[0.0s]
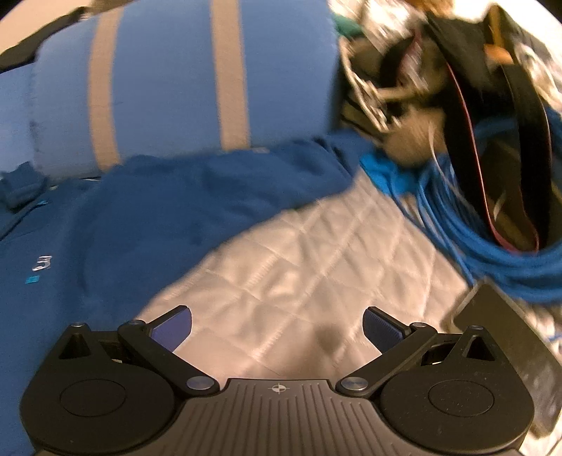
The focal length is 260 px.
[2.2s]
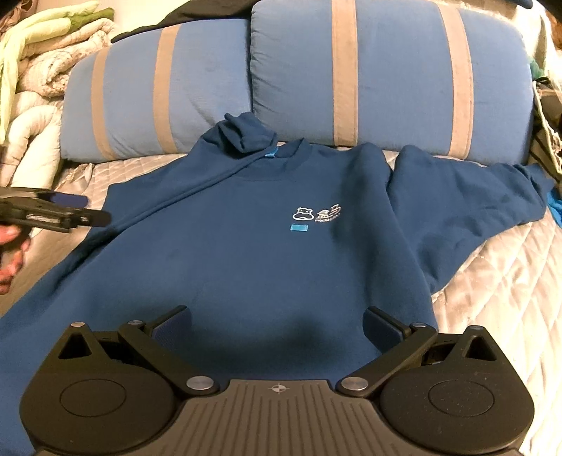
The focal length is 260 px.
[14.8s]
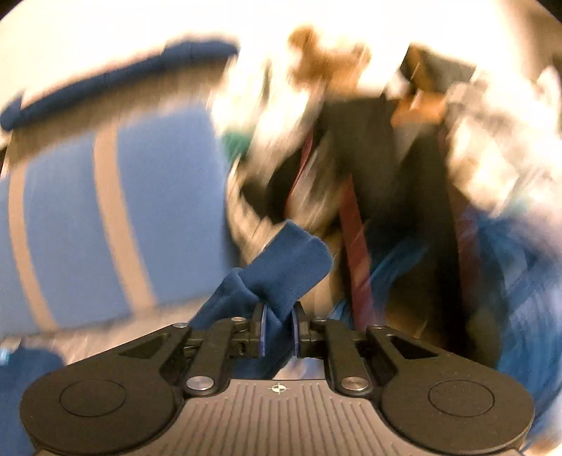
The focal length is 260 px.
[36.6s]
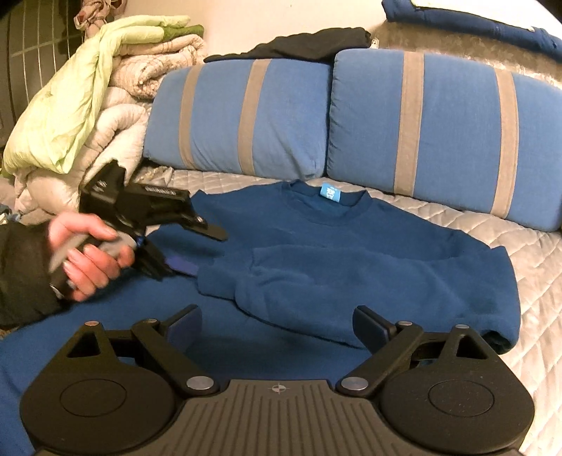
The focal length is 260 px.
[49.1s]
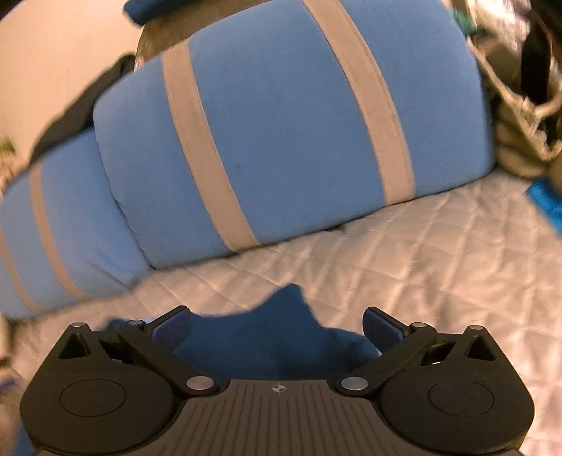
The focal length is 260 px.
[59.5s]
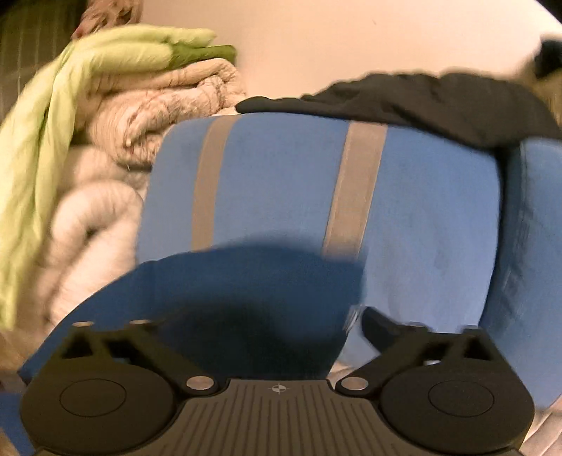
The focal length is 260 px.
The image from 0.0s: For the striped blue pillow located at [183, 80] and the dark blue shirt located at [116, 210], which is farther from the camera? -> striped blue pillow
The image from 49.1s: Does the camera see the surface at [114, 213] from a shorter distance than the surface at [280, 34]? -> nope
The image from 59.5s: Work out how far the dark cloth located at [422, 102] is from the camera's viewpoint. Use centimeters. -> 23.7
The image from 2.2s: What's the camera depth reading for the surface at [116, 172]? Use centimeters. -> 54.3
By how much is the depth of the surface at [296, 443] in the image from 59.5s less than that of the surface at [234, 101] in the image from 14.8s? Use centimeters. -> 44.1
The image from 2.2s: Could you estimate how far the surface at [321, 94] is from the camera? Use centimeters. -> 40.7
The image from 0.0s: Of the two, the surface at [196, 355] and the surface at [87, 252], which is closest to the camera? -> surface at [196, 355]
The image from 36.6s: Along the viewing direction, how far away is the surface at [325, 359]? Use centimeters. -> 22.6
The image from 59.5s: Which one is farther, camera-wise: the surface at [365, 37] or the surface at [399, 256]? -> surface at [365, 37]
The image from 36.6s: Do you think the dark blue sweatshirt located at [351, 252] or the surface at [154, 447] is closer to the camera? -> surface at [154, 447]
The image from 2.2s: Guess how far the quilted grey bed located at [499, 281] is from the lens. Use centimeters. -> 20.6
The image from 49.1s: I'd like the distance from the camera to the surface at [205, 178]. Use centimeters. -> 31.2
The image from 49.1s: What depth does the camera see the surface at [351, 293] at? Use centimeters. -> 24.8
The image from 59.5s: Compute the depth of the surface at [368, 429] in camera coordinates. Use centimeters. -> 4.4
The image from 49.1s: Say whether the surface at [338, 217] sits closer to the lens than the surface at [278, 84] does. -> nope
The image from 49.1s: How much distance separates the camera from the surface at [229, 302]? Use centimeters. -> 31.4
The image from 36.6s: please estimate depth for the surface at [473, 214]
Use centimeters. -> 39.3
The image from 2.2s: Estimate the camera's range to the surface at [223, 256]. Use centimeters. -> 28.2
